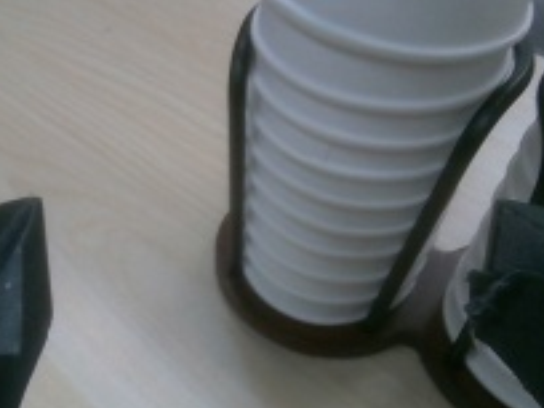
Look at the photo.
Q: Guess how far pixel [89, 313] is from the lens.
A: 10.7 inches.
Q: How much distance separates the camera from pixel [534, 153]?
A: 7.4 inches.
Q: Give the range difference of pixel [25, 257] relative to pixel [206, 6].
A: -16.0 inches.
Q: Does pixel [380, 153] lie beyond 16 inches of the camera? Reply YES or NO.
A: NO.
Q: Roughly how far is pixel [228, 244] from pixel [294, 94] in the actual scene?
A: 4.7 inches.
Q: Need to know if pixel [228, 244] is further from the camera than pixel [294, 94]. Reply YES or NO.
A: YES.
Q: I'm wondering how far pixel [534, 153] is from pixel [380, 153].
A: 1.9 inches.
